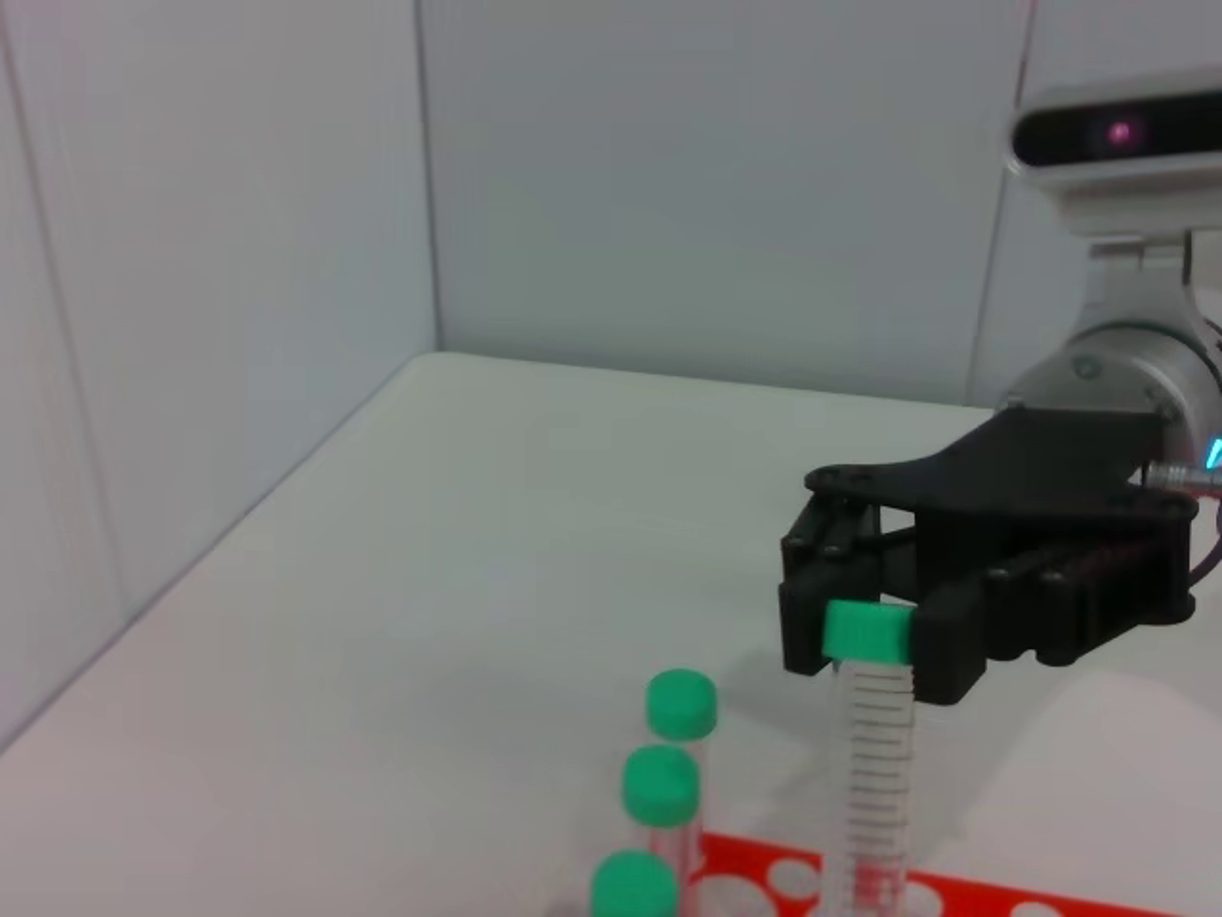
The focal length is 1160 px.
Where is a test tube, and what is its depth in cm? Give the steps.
Location: (634, 883)
Endpoints: (592, 883), (676, 883)
Size in the image = 676 − 592 = 84 px
Physical size ≈ 1.9 cm
Depth = focal length × physical size / size in the image = 1160 × 1.9 / 84 = 26.2 cm
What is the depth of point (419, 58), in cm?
75.8
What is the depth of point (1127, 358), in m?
0.342
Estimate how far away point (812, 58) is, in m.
0.713
